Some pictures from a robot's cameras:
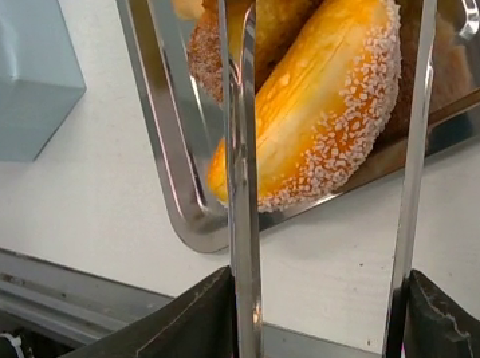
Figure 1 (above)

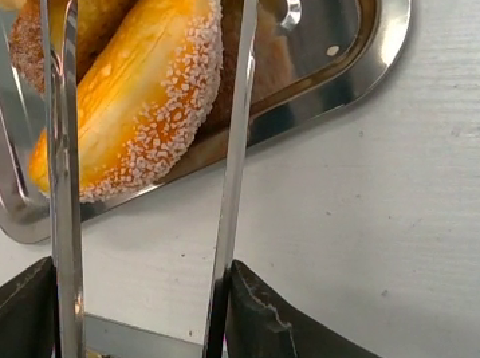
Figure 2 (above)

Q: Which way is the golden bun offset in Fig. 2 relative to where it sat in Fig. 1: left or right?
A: left
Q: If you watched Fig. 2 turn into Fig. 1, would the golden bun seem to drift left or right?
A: right
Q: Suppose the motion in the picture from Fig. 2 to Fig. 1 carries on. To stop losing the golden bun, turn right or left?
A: right
